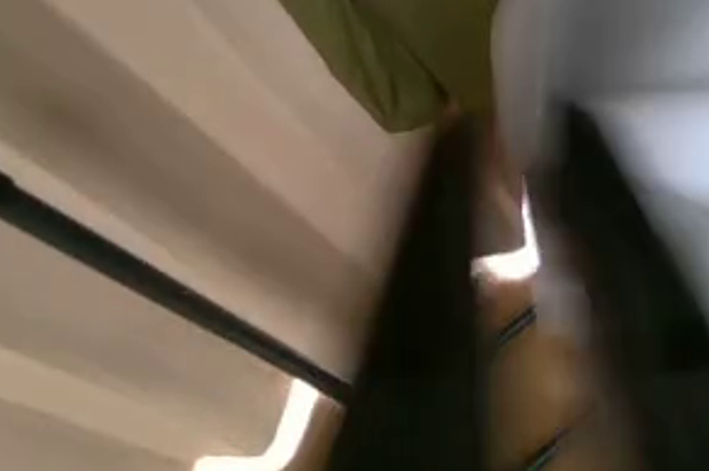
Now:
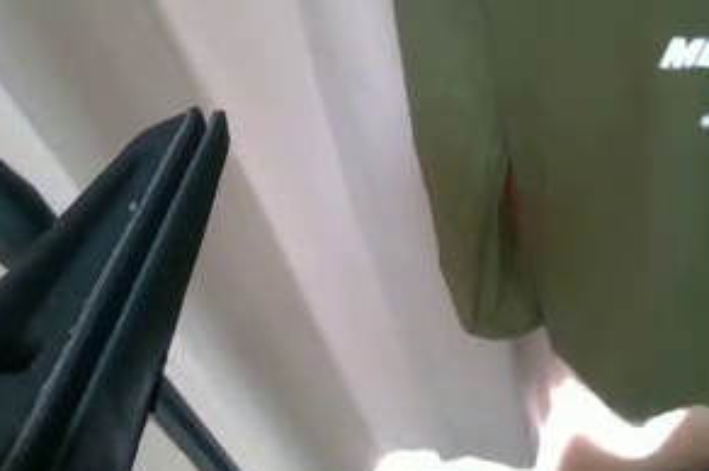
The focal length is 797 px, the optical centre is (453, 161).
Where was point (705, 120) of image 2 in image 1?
out of view
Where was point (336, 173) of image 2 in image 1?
[206, 34]
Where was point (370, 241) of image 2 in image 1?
[269, 86]
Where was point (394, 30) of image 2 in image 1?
out of view
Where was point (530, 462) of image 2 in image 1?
[510, 235]
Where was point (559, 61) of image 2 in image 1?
out of view
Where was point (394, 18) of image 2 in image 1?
out of view
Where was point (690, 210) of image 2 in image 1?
out of view
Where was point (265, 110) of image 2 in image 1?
out of view
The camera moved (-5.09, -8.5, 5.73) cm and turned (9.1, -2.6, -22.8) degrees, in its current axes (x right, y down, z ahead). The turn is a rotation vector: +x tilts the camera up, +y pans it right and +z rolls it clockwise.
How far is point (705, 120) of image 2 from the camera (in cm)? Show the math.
Match in image 1: out of view, so can't triangulate
Depth by eye ≈ 46.2 cm
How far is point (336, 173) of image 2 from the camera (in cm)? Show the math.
Match in image 1: (206, 34)
Lens distortion: small
Corrected for the turn = (206, 34) rotated by (-9.1, 2.6, 22.8) degrees = (291, 83)
Shift in y = 83 - 173 = -90 px
Pixels from centre = 83 - 161 = -78 px
Depth = (focal length × move down - pixels from centre × move ahead) / shift = (797 × (-8.5) - (-78) × 5.73) / (-90) = (-6774.5 - (-446.94)) / (-90) = -6327.56 / (-90) = 70.3 cm
